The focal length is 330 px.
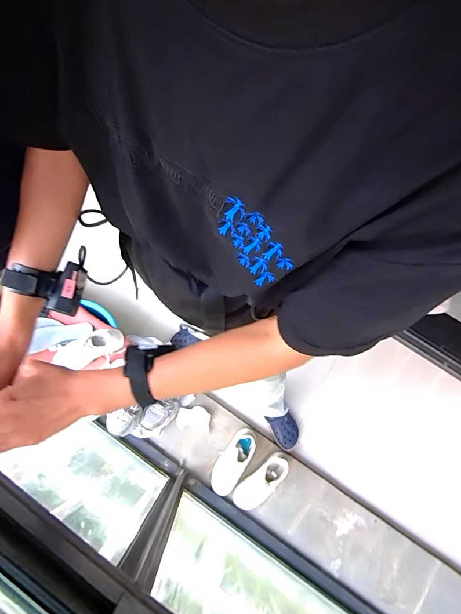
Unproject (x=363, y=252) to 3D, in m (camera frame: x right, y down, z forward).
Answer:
(0.090, -0.037, 0.221)

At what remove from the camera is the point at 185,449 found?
1279 mm

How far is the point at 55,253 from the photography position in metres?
0.443

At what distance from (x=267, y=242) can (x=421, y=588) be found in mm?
1632

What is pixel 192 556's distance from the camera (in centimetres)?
110.4

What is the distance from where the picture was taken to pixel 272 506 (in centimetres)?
127.1

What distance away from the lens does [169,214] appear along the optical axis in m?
0.303

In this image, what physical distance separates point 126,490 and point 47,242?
101.5cm

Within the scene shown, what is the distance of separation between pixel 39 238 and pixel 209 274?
0.227 m

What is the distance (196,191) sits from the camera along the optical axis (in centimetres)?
25.6

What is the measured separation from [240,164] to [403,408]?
5.401 feet

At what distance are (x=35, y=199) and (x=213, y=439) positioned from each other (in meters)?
1.121

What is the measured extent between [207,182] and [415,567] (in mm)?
1647

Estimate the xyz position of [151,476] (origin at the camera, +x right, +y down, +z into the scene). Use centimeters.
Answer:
(-28.9, 61.8, 119.2)

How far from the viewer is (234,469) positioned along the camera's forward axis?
48.93 inches

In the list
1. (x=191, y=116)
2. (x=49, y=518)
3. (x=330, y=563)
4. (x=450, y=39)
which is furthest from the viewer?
(x=330, y=563)

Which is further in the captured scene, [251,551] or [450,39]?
[251,551]

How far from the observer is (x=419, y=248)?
0.655ft

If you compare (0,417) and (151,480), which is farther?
(151,480)

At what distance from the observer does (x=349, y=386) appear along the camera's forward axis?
1686 millimetres

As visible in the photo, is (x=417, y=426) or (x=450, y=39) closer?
(x=450, y=39)

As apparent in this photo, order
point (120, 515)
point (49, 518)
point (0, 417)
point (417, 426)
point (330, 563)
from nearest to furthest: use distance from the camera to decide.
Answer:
point (0, 417), point (49, 518), point (120, 515), point (330, 563), point (417, 426)

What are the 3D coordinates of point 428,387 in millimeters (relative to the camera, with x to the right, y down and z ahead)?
(953, 388, 1580)
